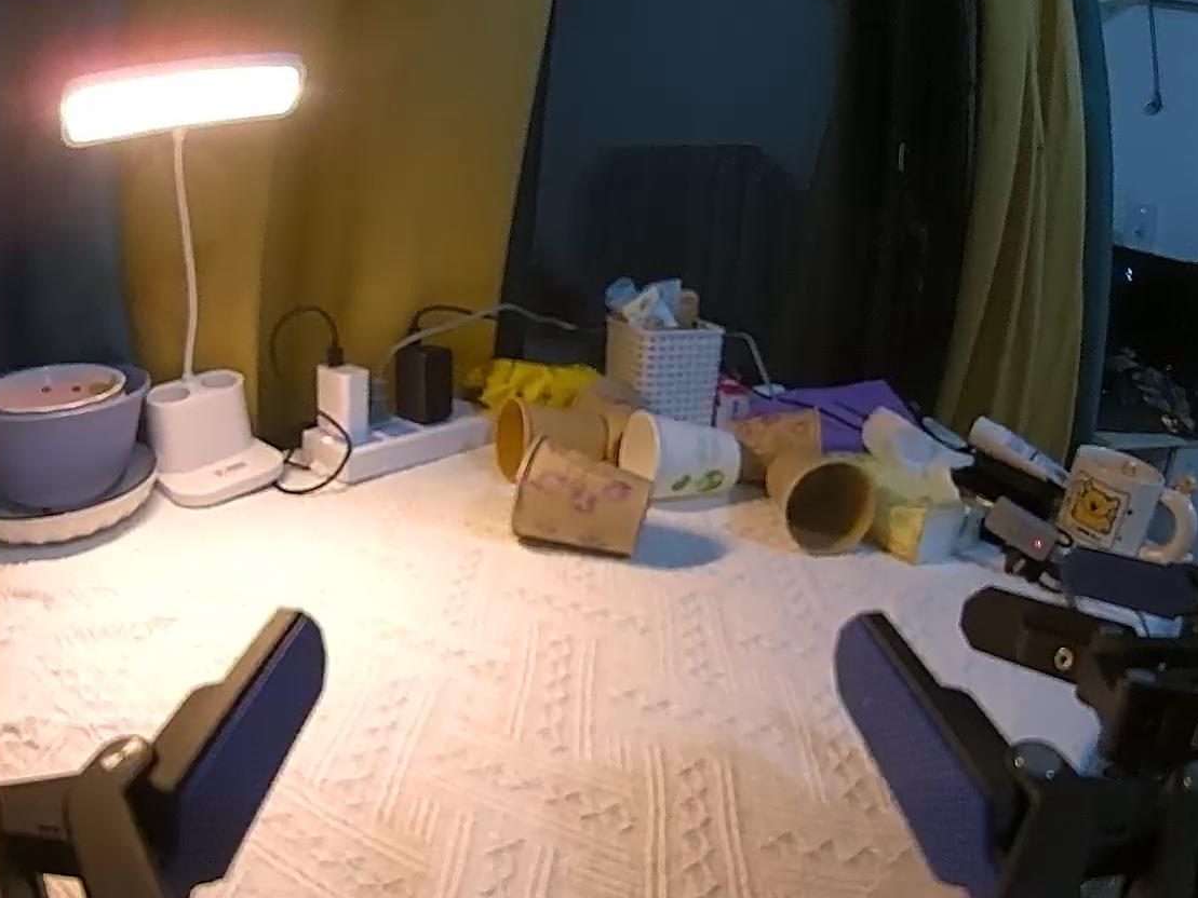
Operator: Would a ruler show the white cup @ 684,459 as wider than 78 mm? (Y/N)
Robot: N
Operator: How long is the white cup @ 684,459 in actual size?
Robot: 100 mm
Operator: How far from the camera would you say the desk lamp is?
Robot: 474 mm
